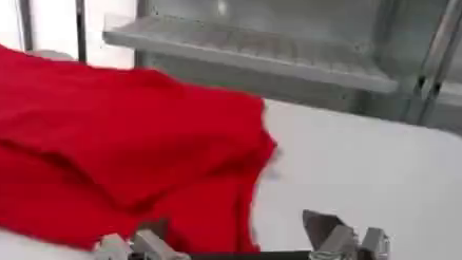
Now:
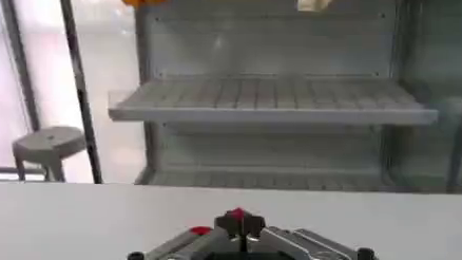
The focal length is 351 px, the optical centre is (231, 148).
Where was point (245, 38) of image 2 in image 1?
out of view
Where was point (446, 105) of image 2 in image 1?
[406, 80]
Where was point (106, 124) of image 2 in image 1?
[99, 46]
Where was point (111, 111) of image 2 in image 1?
[105, 33]
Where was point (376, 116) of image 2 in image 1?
[343, 78]
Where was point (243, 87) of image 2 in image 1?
[232, 36]
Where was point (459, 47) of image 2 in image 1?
[425, 26]
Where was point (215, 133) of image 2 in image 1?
[200, 78]
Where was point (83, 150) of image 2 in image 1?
hidden
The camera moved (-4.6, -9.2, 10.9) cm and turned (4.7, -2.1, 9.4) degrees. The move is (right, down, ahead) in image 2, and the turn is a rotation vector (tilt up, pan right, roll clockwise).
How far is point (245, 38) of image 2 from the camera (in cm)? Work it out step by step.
Same point in image 1: out of view, so can't triangulate
Estimated depth ≈ 123.6 cm
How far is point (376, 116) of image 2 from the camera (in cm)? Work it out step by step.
Same point in image 1: (343, 78)
Lens distortion: small
With the camera's turn undone = (343, 78) rotated by (-4.7, 2.1, -9.4) degrees = (345, 89)
Parallax in x = 345 − 376 = -31 px
Pixels from centre = 345 − 231 = 114 px
Depth = (focal length × move right − pixels from centre × move ahead) / parallax = (351 × (-4.6) − 114 × 10.9) / (-31) = (-1614.6 − 1242.6) / (-31) = -2857.2 / (-31) = 92.2 cm
